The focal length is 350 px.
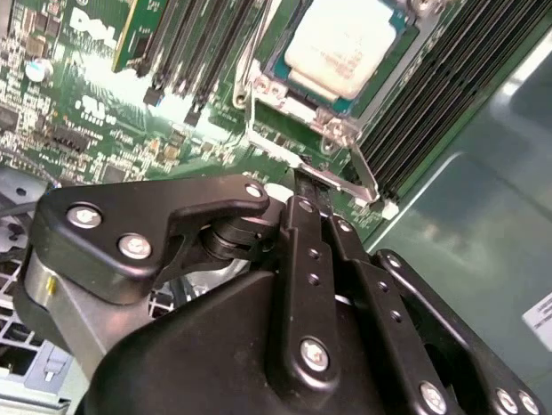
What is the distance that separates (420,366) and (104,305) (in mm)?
64

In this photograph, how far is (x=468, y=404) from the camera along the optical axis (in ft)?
0.262

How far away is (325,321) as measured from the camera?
71 mm

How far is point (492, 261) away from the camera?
6.23 inches

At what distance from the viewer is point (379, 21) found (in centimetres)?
16.2

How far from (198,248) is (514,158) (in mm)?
155

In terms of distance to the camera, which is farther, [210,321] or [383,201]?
[383,201]

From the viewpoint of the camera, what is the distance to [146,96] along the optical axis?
0.532 ft

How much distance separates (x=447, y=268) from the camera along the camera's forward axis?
179 mm

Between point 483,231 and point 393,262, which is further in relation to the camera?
point 483,231

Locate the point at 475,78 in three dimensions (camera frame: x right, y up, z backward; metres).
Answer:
(0.106, 0.068, -0.186)

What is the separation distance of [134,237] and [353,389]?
5.3cm

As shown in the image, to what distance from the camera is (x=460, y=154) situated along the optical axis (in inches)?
7.84

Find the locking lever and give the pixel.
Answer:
(367, 174)

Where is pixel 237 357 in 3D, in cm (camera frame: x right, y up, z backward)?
(-0.7, -2.7, -6.3)

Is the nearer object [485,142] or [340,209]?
[485,142]

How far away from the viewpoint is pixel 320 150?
203 millimetres

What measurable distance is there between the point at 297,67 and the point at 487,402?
0.149m

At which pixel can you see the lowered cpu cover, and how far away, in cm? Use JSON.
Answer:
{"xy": [260, 94], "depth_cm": 17.8}
